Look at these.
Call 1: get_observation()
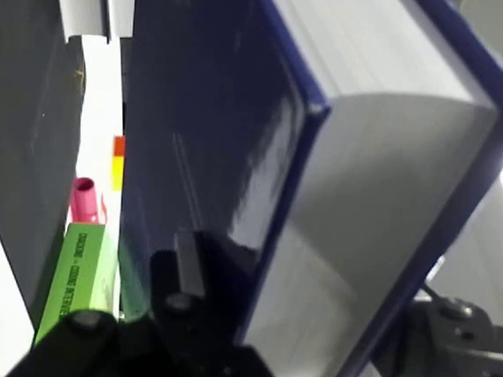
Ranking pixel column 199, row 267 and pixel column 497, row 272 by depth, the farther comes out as pixel column 497, row 272.
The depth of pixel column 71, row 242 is 62.0 centimeters.
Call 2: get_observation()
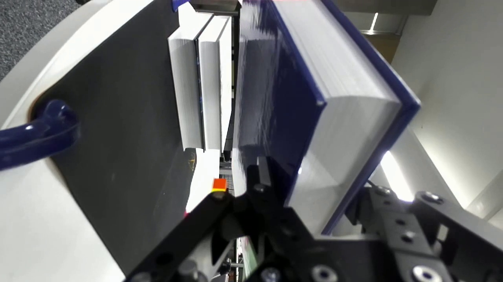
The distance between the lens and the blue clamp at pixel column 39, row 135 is 17.0 centimeters.
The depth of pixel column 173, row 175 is 53.8 centimeters.
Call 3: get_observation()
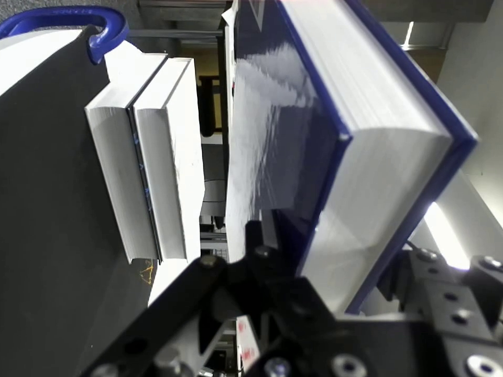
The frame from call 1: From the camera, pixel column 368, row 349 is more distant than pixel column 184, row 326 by 2.4 centimeters.
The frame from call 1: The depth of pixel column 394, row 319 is 13.3 centimeters.
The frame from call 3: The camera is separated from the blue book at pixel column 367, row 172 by 9.9 centimeters.
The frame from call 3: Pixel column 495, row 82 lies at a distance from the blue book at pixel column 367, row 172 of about 303.8 centimeters.
